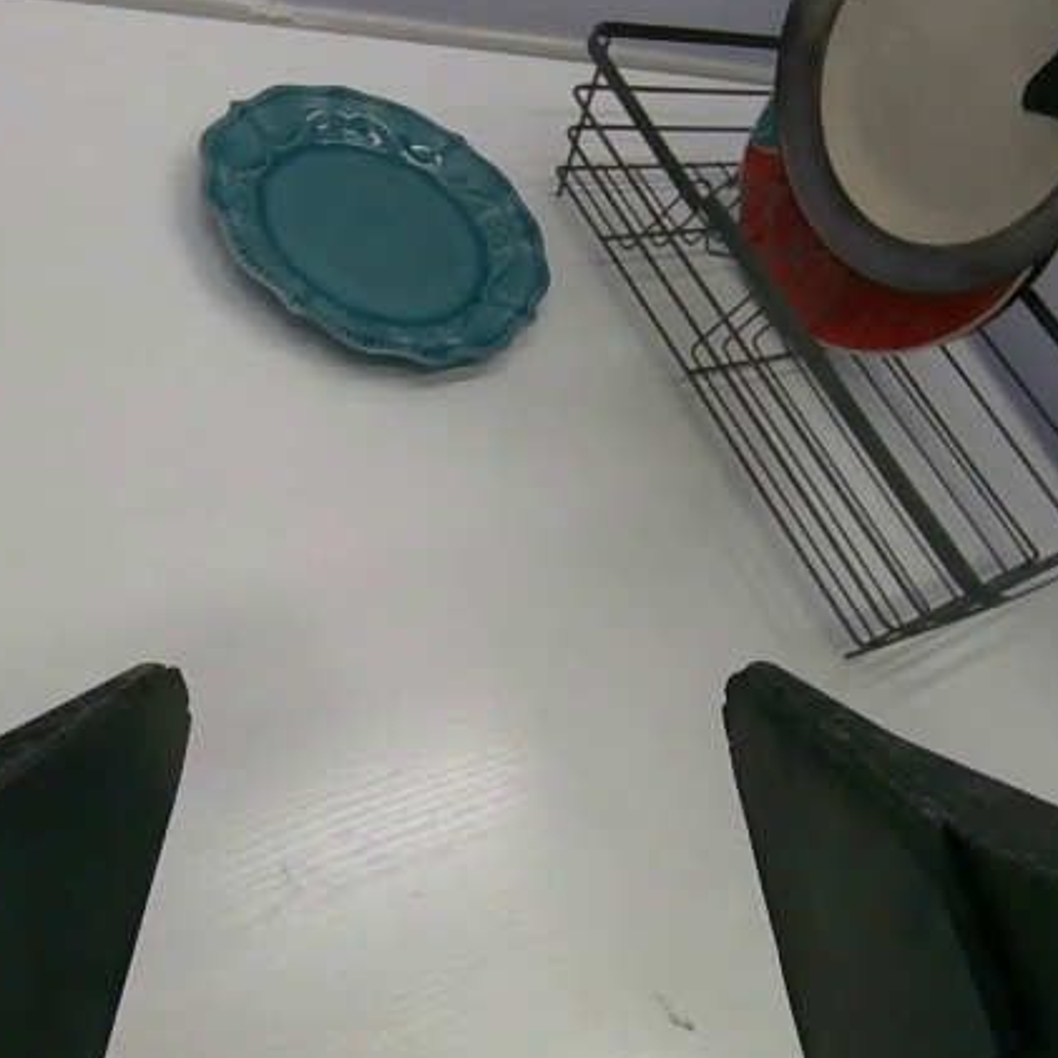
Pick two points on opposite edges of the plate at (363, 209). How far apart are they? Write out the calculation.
True size: about 19.6 cm
Edges: (237, 104), (509, 338)
Apparent size = sqrt((509 - 237)^2 + (338 - 104)^2) = 359 px
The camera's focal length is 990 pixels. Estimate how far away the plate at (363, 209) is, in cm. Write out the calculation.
Depth = focal length * true size / apparent size = 990 * 19.6 / 359 = 54.1 cm
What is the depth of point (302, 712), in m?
0.41
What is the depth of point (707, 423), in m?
0.61
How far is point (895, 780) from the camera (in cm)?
9.3
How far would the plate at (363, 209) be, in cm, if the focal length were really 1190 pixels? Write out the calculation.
Depth = focal length * true size / apparent size = 1190 * 19.6 / 359 = 65.0 cm
